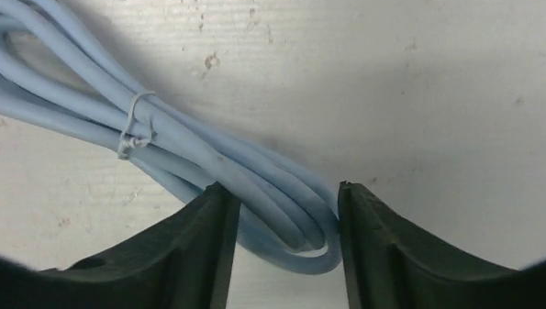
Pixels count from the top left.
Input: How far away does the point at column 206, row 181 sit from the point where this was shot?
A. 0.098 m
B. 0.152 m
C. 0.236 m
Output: B
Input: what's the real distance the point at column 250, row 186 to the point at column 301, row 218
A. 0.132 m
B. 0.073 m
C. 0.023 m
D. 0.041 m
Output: C
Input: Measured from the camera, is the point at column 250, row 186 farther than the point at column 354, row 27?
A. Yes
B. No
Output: B
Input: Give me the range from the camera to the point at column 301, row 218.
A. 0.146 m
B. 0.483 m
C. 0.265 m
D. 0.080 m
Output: A
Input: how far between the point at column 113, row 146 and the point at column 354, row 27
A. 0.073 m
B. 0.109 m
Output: B
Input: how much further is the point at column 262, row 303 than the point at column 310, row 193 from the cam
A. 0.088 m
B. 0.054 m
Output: B
